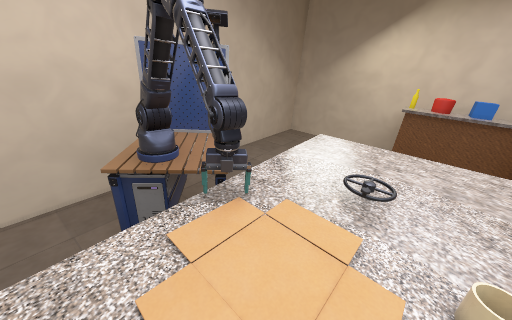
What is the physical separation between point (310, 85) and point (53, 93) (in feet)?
13.747

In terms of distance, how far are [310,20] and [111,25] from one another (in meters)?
3.745

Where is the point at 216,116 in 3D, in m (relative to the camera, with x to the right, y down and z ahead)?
(-0.093, -0.103, 0.487)

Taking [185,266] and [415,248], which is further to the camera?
[415,248]

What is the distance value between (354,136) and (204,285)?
452.7cm

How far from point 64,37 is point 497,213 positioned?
2.659 m

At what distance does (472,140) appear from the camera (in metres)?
2.714

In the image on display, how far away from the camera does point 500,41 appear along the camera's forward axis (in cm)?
281.6

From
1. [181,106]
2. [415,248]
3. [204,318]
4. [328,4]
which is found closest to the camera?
[204,318]

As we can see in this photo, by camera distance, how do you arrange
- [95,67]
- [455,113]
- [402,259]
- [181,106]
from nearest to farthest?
[402,259] < [181,106] < [95,67] < [455,113]

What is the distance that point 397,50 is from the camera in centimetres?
349.4

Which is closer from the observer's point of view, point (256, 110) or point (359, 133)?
point (256, 110)

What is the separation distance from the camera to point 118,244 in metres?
0.432

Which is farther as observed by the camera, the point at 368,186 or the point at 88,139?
the point at 88,139

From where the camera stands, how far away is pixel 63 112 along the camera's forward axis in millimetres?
1711

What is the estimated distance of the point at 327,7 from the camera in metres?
3.939

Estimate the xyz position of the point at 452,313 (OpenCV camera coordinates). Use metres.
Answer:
(0.337, 0.263, 0.355)

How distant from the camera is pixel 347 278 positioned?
1.274 feet

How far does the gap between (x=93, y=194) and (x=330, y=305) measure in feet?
8.096

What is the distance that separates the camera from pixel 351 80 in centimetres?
403.5

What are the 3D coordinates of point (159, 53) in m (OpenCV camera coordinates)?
(-0.363, -0.401, 0.778)

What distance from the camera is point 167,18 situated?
694 mm

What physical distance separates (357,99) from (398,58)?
2.883 feet
